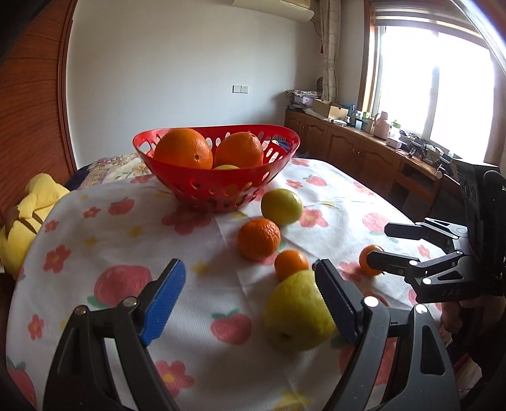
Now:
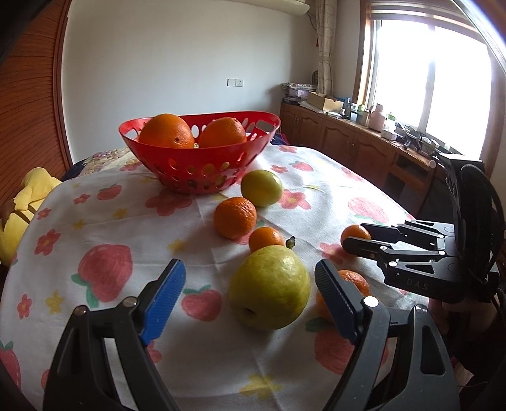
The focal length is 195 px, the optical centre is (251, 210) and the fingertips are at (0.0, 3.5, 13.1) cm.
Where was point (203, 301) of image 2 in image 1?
[233, 325]
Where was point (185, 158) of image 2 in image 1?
[208, 179]
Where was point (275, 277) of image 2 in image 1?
[313, 304]
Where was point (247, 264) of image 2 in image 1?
[284, 293]
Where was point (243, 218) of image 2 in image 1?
[269, 241]
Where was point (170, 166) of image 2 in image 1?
[191, 185]
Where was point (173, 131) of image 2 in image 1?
[193, 148]
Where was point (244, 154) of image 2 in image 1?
[268, 175]
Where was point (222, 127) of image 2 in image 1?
[239, 143]
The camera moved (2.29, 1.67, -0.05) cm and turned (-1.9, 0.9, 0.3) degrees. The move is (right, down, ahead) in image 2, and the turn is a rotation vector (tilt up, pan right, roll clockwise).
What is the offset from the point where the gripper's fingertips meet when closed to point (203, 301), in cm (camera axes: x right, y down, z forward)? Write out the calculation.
Same point in image 1: (233, 325)
Lens distortion: too large to triangulate
Estimated depth ≈ 14.7 cm
Right of the camera ≈ -4.0 cm
Down from the camera ≈ 7.6 cm
Offset = (right, down, depth) − fingertips = (-4.0, 7.6, 14.7) − (0.0, 3.5, 13.1) = (-4.0, 4.1, 1.6) cm
Between the fingers? no
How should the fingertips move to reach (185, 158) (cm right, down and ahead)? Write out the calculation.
Same point in image 1: (208, 179)
Lens distortion: too large to triangulate
Estimated depth ≈ 19.3 cm
Right of the camera ≈ -7.0 cm
Down from the camera ≈ -5.4 cm
Offset = (right, down, depth) − fingertips = (-7.0, -5.4, 19.3) − (0.0, 3.5, 13.1) = (-7.0, -8.9, 6.2) cm
Between the fingers? no
